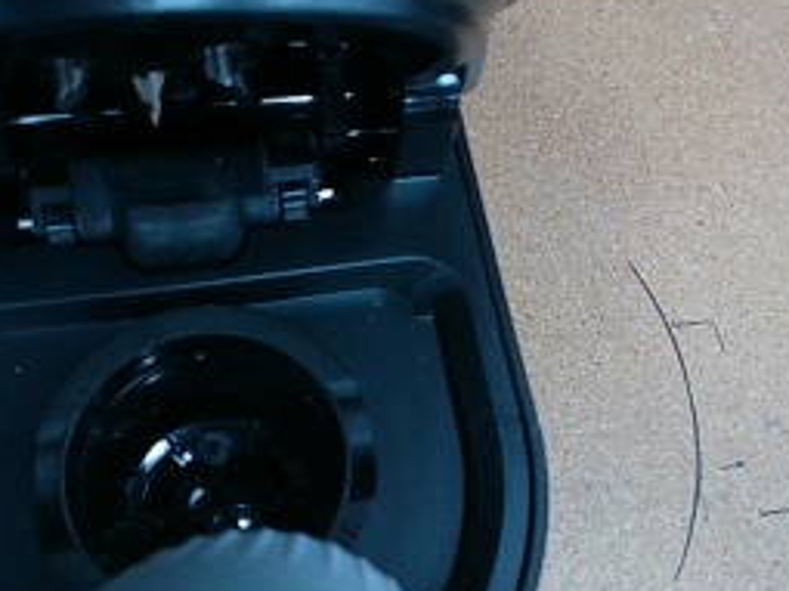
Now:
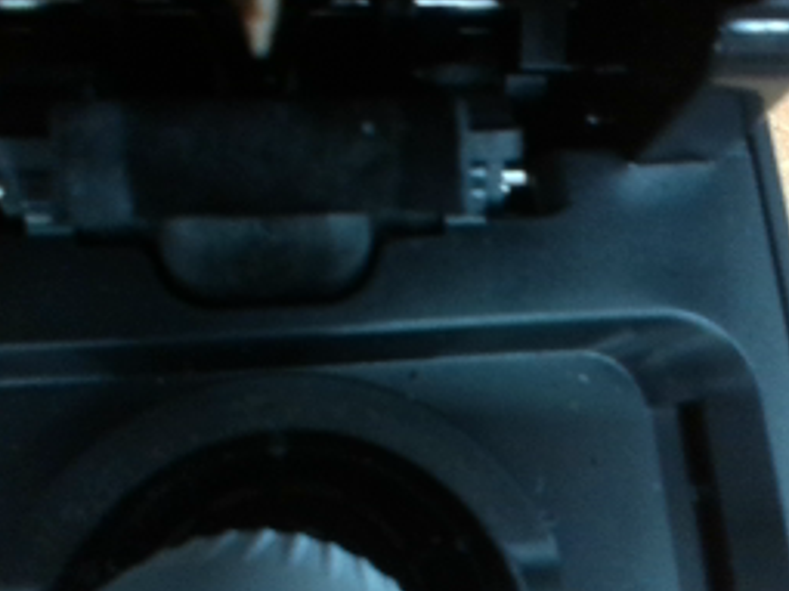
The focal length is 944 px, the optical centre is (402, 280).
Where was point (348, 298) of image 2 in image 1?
[231, 263]
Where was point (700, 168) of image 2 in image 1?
[431, 179]
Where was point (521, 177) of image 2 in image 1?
[330, 193]
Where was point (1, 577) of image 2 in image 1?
[48, 418]
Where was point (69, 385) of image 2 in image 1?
[77, 328]
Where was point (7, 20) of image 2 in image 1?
[29, 130]
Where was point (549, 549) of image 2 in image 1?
[352, 387]
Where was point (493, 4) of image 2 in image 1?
[308, 99]
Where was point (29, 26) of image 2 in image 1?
[41, 133]
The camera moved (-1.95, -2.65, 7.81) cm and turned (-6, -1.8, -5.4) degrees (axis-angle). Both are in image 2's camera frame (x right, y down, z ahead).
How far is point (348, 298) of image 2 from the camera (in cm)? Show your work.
In image 1: (231, 263)
Lens distortion: small
With the camera's turn undone = (231, 263) rotated by (6, 1.8, 5.4) degrees = (267, 149)
Shift in y = 149 - 298 = -149 px
Pixels from centre = 149 - 280 = -131 px
Depth = (focal length * move down - pixels from centre * move ahead) / shift = (944 * (-2.65) - (-131) * 7.81) / (-149) = (-2501.6 - (-1023.11)) / (-149) = -1478.49 / (-149) = 9.9 cm
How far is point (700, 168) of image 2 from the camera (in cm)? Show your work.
In image 1: (431, 179)
Lens distortion: small
With the camera's turn undone = (431, 179) rotated by (6, 1.8, 5.4) degrees = (476, 82)
Shift in x = 476 - 700 = -224 px
Pixels from centre = 476 - 402 = 74 px
Depth = (focal length * move right - pixels from centre * move ahead) / shift = (944 * (-1.95) - 74 * 7.81) / (-224) = (-1840.8 - 577.94) / (-224) = -2418.74 / (-224) = 10.8 cm
